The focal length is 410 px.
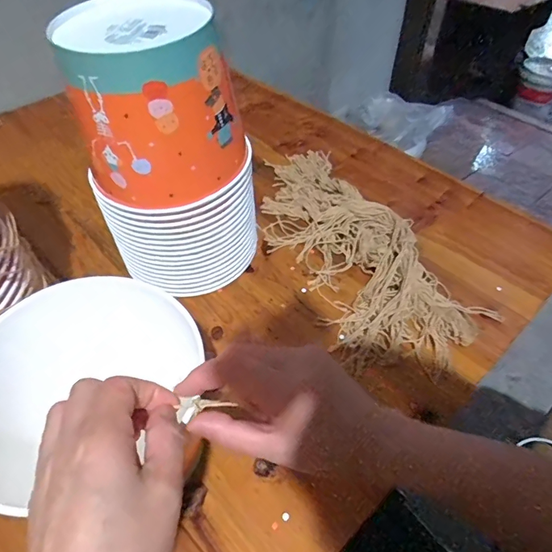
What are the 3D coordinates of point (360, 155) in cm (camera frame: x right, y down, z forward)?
(13.2, -18.9, 64.8)

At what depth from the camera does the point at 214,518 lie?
341mm

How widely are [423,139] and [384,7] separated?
389mm

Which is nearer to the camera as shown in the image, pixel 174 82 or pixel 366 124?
pixel 174 82

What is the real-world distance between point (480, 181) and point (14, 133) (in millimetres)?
1874

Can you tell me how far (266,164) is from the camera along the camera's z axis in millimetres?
640

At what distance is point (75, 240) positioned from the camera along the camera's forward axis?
54.4 centimetres

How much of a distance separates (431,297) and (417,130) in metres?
0.923

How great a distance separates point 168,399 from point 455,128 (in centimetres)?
255.8

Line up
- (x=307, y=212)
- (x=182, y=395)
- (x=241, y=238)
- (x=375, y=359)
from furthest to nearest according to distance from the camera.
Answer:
(x=307, y=212), (x=241, y=238), (x=375, y=359), (x=182, y=395)

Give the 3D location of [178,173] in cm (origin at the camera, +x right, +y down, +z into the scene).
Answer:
(-8.5, -9.0, 36.4)

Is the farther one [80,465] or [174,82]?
[174,82]

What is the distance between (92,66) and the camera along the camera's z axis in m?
0.304

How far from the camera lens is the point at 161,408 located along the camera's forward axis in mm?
243

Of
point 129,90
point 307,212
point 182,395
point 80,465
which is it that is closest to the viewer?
point 80,465

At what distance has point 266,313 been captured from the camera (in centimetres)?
47.0

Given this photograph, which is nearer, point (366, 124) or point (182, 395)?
point (182, 395)

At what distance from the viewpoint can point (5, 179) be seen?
63.8 cm

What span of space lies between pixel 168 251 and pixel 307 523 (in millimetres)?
294

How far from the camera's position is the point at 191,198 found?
1.268 feet

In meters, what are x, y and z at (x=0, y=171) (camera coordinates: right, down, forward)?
(-0.430, -0.163, 0.648)

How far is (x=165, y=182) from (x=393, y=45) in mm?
1214

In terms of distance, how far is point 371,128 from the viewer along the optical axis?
128.5 cm
